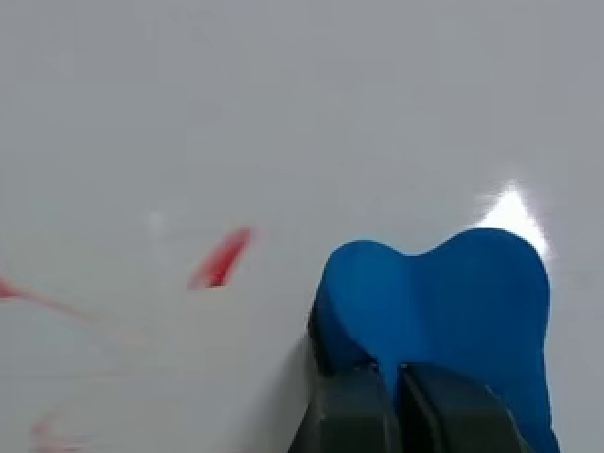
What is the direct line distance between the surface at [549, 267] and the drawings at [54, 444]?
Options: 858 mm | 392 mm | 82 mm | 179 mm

82 mm

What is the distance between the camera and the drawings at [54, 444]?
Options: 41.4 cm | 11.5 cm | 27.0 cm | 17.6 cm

11.5 cm

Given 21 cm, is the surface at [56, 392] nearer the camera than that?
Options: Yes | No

Yes

